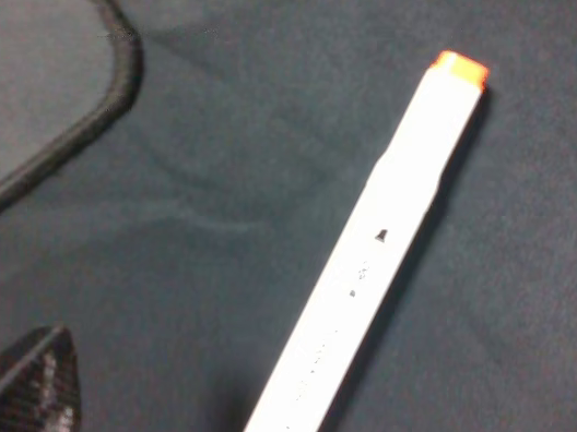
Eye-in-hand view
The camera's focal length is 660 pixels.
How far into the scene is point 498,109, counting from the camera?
6.5 inches
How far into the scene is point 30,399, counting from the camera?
3.9 inches
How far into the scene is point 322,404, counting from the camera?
6.2 inches
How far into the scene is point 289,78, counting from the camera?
6.7 inches
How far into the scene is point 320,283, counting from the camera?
6.2 inches
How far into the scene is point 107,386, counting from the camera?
6.9 inches
